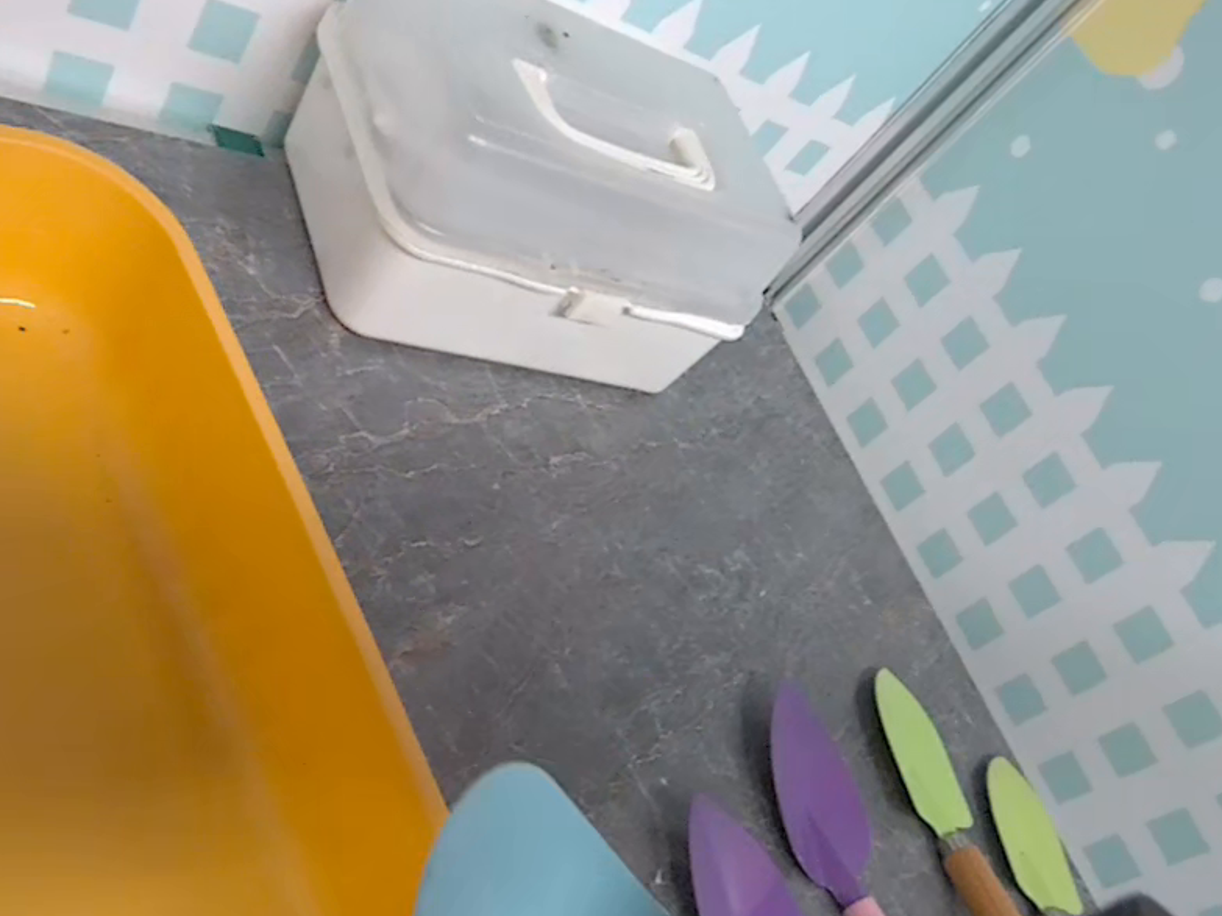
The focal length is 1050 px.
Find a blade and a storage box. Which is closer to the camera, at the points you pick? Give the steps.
Blade: pixel (821, 802), depth ≈ 56.3 cm
Storage box: pixel (540, 197), depth ≈ 49.9 cm
Depths: 49.9 < 56.3
Answer: storage box
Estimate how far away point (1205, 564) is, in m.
0.706
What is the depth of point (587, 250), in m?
0.536
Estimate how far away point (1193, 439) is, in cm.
71.0
